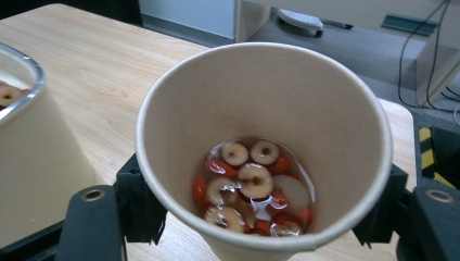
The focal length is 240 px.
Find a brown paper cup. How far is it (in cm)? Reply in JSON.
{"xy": [260, 109], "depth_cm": 12.6}
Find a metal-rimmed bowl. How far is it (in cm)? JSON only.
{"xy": [22, 158], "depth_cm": 15.3}
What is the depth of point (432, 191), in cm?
6.3
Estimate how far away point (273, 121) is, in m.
0.13
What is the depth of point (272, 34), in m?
1.80
